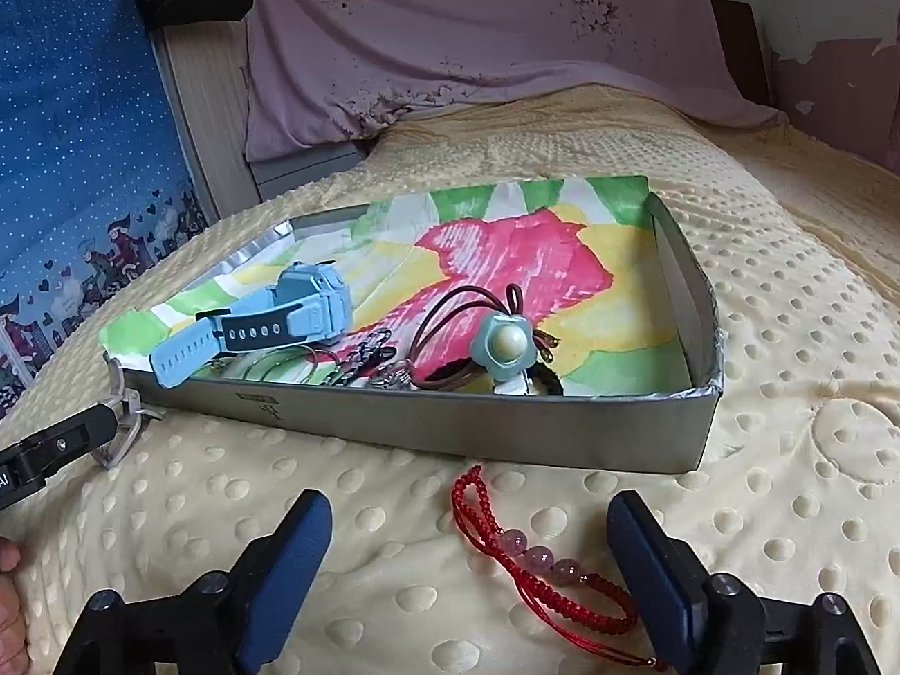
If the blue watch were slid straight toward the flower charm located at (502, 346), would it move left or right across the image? right
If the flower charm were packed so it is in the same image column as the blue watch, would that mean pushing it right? no
